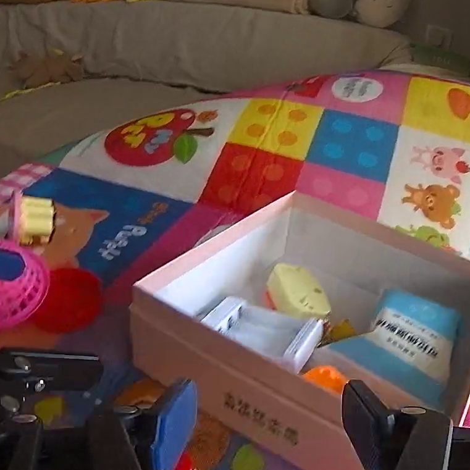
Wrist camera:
Q1. Which has the lower depth value, the open cardboard box or the grey battery holder?
A1. the open cardboard box

Q2. Tell me if the pale yellow toy would slide into a 0.024 metres opening without touching the sides. Write 1 for yes and 0 for no.
A2. 0

Q3. Please tell me the depth of the pale yellow toy as seen from the camera. Report lengths in meters. A rough figure will do.
A3. around 0.35 metres

Q4. I want to know how far the blue packet is from the camera. Report lengths in meters. A rough figure will do.
A4. around 0.30 metres

